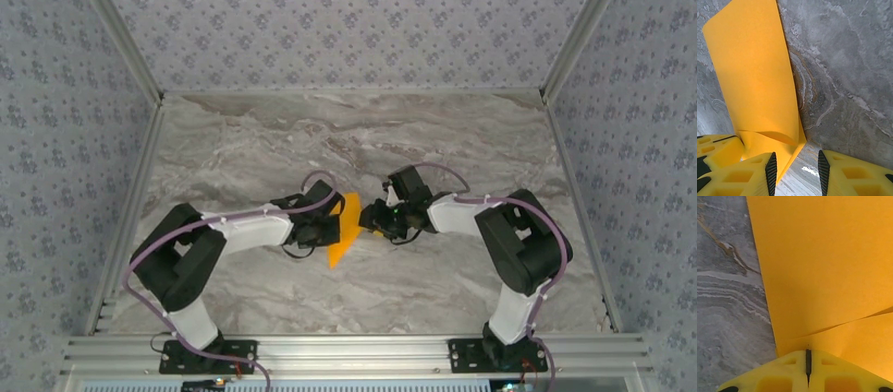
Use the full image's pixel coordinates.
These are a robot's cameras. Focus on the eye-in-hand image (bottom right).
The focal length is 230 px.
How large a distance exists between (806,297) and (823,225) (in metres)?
0.030

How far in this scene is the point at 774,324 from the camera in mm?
92

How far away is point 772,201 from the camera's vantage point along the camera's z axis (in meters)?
0.083

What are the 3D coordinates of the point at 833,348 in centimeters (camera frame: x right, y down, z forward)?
(1.7, 2.4, 9.9)

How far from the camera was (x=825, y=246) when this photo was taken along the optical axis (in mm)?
90

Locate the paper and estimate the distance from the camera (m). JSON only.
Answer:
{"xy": [859, 245], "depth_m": 0.093}

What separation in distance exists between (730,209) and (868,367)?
0.090 metres

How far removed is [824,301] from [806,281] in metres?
0.012

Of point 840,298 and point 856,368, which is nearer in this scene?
point 856,368

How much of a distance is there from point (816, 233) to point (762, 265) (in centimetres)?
2.5

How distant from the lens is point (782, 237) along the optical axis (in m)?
0.086

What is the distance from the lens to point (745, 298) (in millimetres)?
88

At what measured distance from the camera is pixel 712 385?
9.2cm

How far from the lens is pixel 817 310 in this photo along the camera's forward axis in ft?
0.309

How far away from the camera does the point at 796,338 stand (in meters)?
0.094

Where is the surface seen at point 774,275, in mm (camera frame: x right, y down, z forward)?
(-8, -7, 88)
